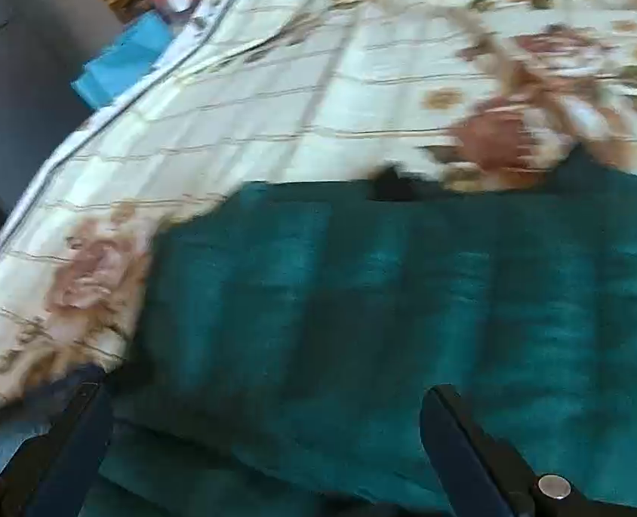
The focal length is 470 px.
The spot at pixel (x=79, y=151) lies at roughly sixty-nine centimetres from the camera.
A string stretched from the spot at pixel (x=388, y=327) to the spot at pixel (x=241, y=80) would measure fifty-five centimetres.
The z-distance from the camera to the spot at pixel (x=365, y=43) is fifty-seven centimetres.
From the viewpoint of this photo, the spot at pixel (x=241, y=80) is sixty-five centimetres away.
The camera sees the spot at pixel (x=445, y=353) at a depth of nineteen centimetres.
By my estimate, the spot at pixel (x=388, y=327) is twenty-two centimetres from the camera.
The camera sees the spot at pixel (x=54, y=308) at a depth of forty-eight centimetres.
